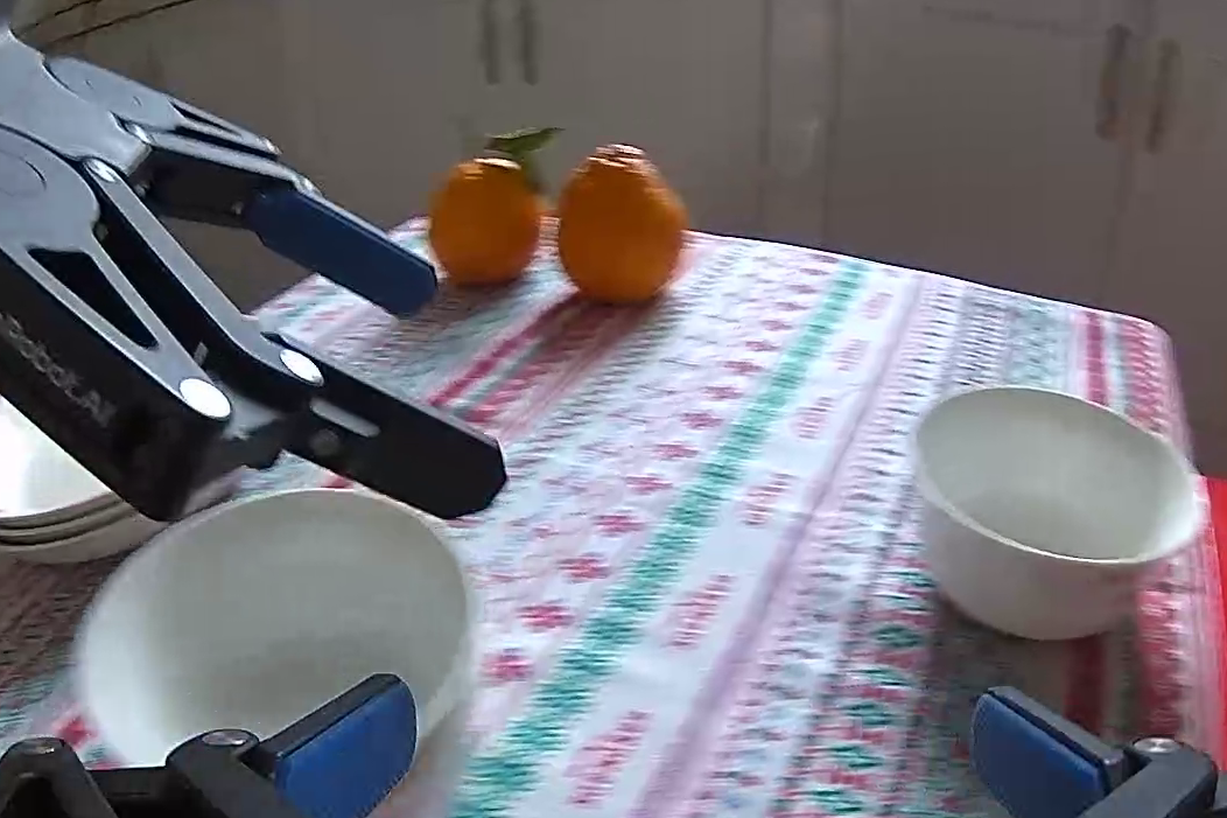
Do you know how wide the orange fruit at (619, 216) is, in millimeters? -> 75 mm
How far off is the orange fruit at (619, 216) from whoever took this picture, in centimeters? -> 48 cm
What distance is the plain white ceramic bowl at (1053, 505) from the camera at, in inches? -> 13 in
